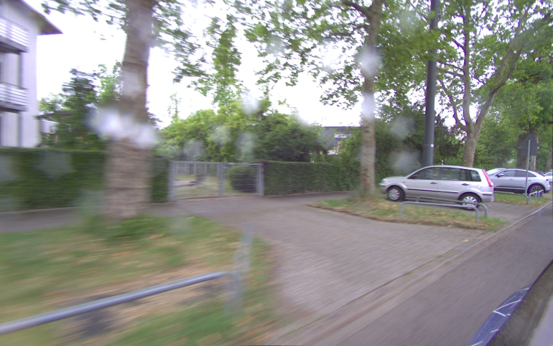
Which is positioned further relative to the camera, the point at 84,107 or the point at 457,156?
the point at 457,156

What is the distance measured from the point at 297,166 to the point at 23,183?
906cm

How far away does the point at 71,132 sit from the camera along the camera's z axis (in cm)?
830

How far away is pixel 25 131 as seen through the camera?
1550cm

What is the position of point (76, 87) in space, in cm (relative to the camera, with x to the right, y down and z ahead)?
(-554, -222, 808)

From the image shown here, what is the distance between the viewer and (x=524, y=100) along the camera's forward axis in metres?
18.8

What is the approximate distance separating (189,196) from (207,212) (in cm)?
296

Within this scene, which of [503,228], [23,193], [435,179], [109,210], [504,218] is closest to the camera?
[109,210]

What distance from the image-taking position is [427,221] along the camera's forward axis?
742 centimetres

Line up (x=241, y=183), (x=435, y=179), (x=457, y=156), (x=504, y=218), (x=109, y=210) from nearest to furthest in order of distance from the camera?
(x=109, y=210) → (x=504, y=218) → (x=435, y=179) → (x=241, y=183) → (x=457, y=156)

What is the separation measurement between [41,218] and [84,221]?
92.4 inches

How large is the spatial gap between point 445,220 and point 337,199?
3286 millimetres

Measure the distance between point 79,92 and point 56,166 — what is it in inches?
101

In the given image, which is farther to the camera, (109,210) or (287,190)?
(287,190)

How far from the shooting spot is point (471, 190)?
10.2m

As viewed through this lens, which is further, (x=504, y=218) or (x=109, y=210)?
(x=504, y=218)

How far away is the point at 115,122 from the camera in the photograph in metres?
4.75

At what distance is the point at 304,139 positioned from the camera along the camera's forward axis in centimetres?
1553

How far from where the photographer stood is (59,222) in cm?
541

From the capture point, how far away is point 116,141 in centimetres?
472

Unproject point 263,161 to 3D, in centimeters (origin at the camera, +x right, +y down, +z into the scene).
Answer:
(-39, -32, 1135)

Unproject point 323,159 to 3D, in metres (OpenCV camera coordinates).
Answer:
(2.61, -0.51, 14.59)

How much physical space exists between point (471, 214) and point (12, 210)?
12090mm
